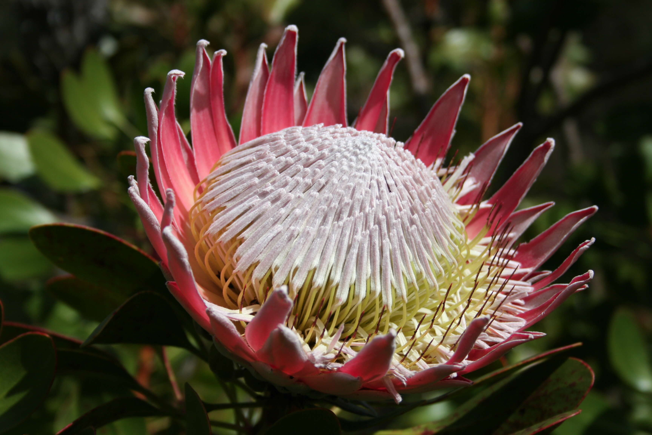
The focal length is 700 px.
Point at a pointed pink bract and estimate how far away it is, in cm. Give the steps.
Location: (220, 108)
Endpoints: (207, 173), (217, 51)
Apparent size = √((217 − 207)² + (173 − 51)²) = 122 px
True size ≈ 4.3 cm
Depth = focal length × true size ÷ apparent size = 700 × 4.3 ÷ 122 = 24.7 cm
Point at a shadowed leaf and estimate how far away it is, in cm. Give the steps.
Location: (98, 257)
Endpoints: (29, 230), (164, 284)
Apparent size = √((164 − 29)² + (284 − 230)²) = 145 px
True size ≈ 4.8 cm
Depth = focal length × true size ÷ apparent size = 700 × 4.8 ÷ 145 = 23.2 cm
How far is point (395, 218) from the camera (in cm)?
22.8
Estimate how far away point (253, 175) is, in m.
0.23
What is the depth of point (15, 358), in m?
0.21
